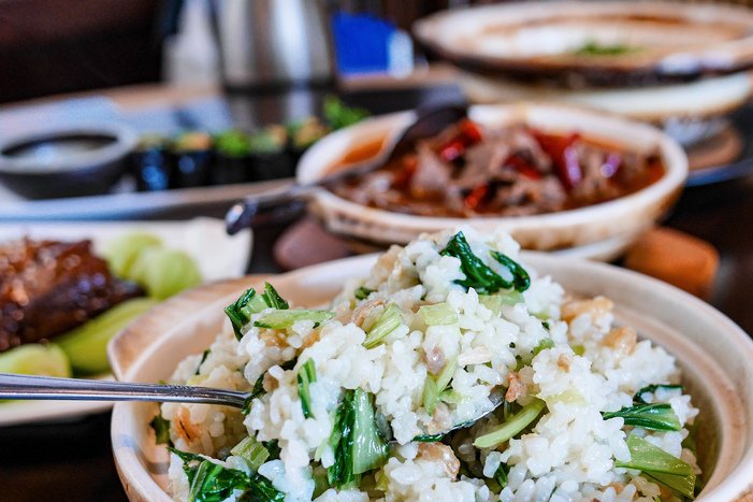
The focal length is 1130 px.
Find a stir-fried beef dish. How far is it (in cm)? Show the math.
Position in the image: (503, 174)
Edge pixels: (332, 187), (664, 168)
Size in the image = √((664 − 332)² + (187 − 168)²) = 333 px
Real size ≈ 17.1 cm
Distance = focal length × real size / size in the image = 1130 × 17.1 / 333 = 58.0 cm
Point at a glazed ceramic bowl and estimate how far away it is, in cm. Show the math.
Position in the image: (522, 229)
Edge pixels: (300, 181), (683, 181)
Size in the image = 683 − 300 = 383 px
Real size ≈ 18.2 cm
Distance = focal length × real size / size in the image = 1130 × 18.2 / 383 = 53.7 cm
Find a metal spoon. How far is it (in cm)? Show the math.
Position in the image: (299, 192)
Edge pixels: (228, 229), (466, 109)
Size in the image = √((466 − 228)² + (229 − 109)²) = 267 px
Real size ≈ 13.3 cm
Distance = focal length × real size / size in the image = 1130 × 13.3 / 267 = 56.3 cm
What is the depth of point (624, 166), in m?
0.589
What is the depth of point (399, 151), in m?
0.631
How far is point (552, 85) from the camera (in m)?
0.694
